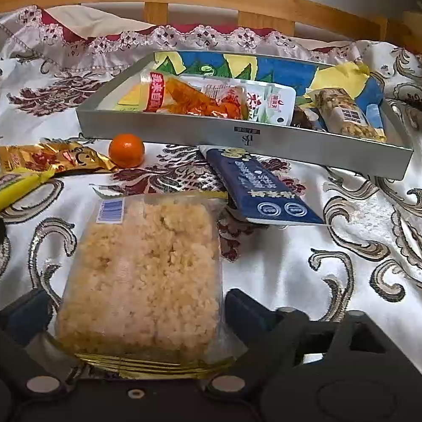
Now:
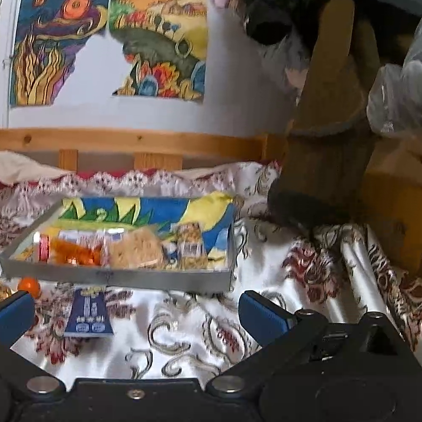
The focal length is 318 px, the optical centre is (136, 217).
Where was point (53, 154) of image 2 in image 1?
[136, 10]
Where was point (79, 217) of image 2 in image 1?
[178, 73]
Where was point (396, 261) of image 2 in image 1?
out of view
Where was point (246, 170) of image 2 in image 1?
[378, 48]
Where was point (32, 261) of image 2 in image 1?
[135, 111]
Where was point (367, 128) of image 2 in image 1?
out of view
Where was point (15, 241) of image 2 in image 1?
[96, 95]
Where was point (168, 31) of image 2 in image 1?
out of view
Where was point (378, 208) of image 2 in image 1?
out of view
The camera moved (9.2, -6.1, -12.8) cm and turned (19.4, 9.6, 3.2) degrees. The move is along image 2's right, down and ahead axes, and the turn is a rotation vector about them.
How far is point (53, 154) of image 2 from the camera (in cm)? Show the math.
Match in image 1: (136, 10)
Lens distortion: too large to triangulate
Depth: about 76.6 cm
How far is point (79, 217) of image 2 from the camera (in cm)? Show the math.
Match in image 1: (178, 73)
Lens distortion: too large to triangulate
Depth: about 64.3 cm
